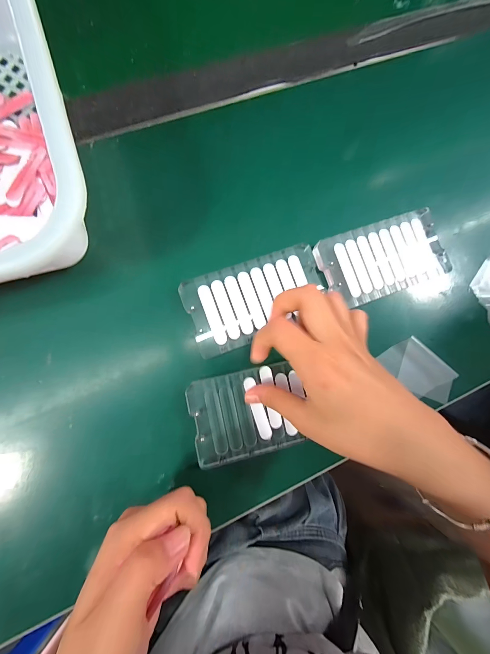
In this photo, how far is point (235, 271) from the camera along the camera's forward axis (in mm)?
223

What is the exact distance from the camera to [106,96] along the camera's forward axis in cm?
23.5

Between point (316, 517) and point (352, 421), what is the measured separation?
1.014ft

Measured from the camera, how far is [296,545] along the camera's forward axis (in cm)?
33.7

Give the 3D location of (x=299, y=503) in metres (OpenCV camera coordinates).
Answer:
(0.077, 0.251, 0.359)

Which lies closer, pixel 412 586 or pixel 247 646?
pixel 247 646

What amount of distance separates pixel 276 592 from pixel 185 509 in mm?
244

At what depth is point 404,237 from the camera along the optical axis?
244mm

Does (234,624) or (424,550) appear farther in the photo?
(424,550)

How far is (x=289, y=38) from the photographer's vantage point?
0.267 m

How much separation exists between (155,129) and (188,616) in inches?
19.99

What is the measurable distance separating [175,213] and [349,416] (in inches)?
9.40

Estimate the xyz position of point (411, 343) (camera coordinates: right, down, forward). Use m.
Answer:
(0.160, 0.016, 0.242)

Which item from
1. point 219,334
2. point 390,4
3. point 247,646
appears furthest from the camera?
point 390,4

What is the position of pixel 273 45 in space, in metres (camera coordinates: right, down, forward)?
(0.030, -0.287, 0.263)

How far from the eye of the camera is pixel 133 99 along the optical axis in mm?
240

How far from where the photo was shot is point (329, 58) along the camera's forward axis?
263 millimetres

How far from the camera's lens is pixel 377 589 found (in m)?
0.409

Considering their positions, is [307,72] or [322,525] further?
[322,525]

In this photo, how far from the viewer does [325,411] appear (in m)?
0.155

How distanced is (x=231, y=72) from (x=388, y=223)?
8.30 inches

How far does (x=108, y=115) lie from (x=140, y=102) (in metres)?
0.032

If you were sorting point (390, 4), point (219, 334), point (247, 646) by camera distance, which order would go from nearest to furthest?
point (219, 334) → point (247, 646) → point (390, 4)
